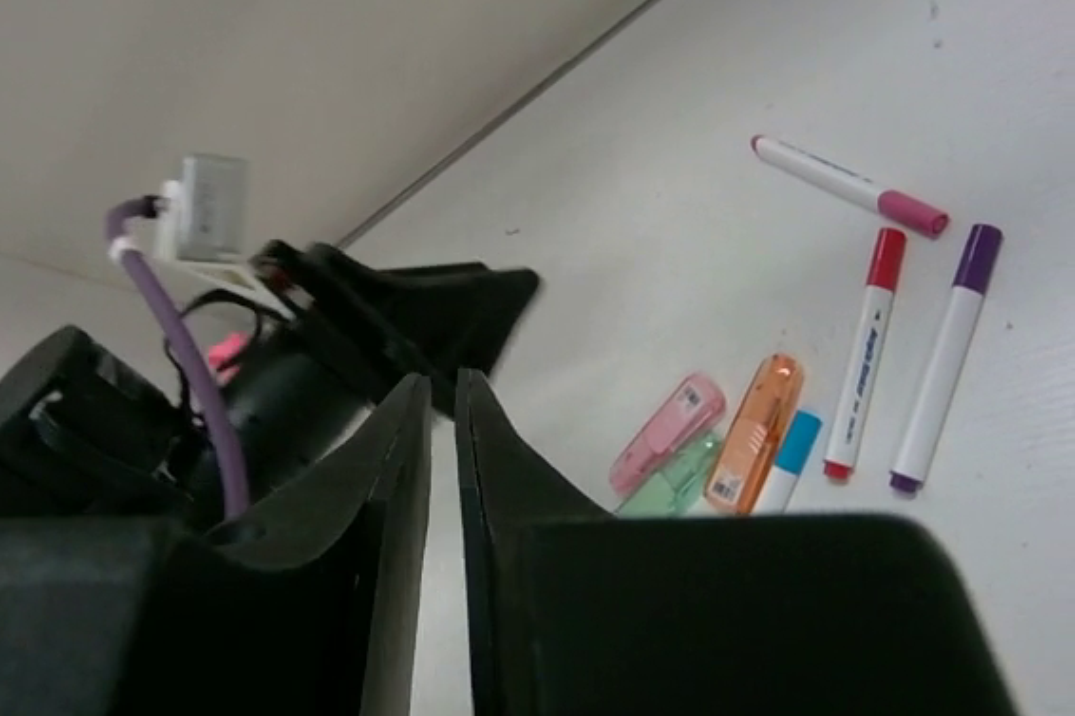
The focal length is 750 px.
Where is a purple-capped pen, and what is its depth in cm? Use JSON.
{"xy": [984, 242], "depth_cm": 32.6}
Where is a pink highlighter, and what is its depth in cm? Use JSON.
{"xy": [692, 407], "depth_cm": 41.5}
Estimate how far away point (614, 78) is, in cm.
57.1
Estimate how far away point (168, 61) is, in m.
0.651
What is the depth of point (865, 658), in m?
0.030
